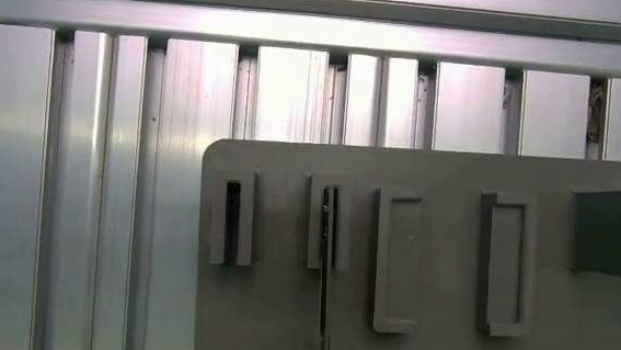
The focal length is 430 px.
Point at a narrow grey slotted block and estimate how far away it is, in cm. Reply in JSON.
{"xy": [399, 202], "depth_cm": 17.4}
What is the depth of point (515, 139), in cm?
19.4
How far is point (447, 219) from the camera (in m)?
0.182
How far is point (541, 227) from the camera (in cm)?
18.4
